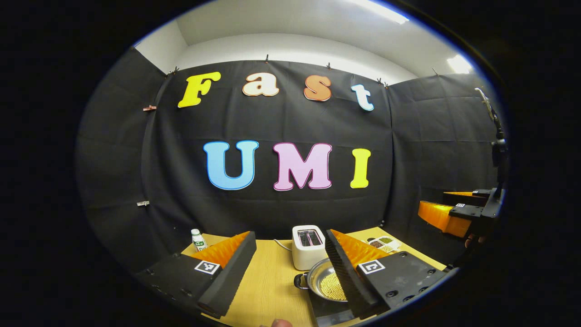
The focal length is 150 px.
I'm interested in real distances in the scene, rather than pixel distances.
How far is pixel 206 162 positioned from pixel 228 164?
147mm

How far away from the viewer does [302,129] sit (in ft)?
2.874

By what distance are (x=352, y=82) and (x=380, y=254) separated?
127.9 centimetres

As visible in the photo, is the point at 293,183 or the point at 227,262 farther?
the point at 293,183

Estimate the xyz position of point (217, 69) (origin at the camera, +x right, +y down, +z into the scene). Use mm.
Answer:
(-553, -848, 774)

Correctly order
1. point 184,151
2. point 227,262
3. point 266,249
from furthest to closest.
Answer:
1. point 184,151
2. point 266,249
3. point 227,262

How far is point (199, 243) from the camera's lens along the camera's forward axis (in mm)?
425

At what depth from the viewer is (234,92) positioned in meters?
0.806

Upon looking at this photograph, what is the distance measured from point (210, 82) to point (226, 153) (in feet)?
2.059

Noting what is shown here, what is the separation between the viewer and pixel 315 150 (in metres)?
0.883

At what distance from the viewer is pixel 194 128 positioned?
0.768 meters

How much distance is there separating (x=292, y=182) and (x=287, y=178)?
0.044m

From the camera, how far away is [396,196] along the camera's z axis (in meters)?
0.875

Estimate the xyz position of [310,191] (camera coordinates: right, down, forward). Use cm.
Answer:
(13.1, 17.9, 87.8)

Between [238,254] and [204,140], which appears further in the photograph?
[204,140]

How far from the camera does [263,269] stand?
475 mm

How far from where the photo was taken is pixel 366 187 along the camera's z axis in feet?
3.014

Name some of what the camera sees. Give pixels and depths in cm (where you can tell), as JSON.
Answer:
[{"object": "toaster", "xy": [307, 245], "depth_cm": 49.1}, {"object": "induction cooktop", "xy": [328, 310]}, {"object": "pot", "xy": [327, 284]}]
